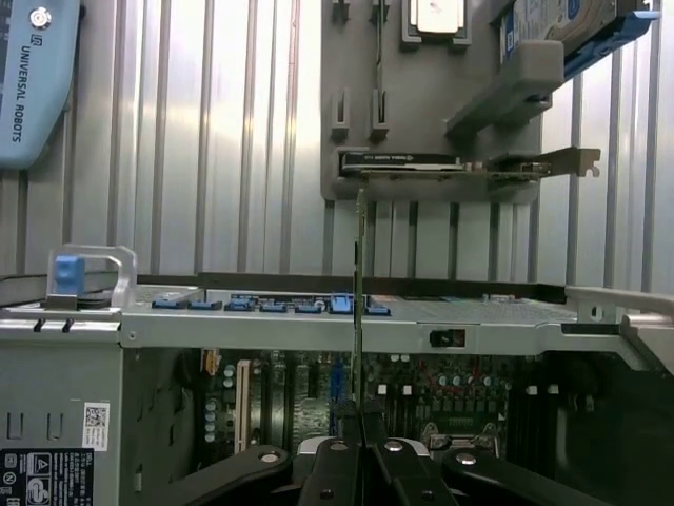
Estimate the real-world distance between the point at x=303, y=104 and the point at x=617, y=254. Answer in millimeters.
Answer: 341 mm
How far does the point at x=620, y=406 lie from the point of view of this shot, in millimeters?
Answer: 305 mm
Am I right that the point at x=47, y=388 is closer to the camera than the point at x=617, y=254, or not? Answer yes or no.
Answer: Yes
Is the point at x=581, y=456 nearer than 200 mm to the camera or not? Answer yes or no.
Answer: No
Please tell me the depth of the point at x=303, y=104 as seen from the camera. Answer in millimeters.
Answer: 387 mm
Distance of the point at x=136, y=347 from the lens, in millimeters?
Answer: 214 mm
